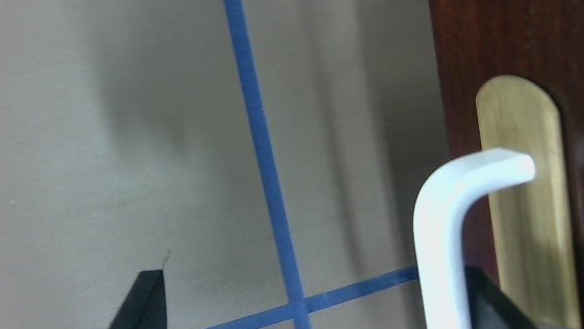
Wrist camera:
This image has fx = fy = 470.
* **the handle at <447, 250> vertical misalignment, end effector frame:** 19 millimeters up
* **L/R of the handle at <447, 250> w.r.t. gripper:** right
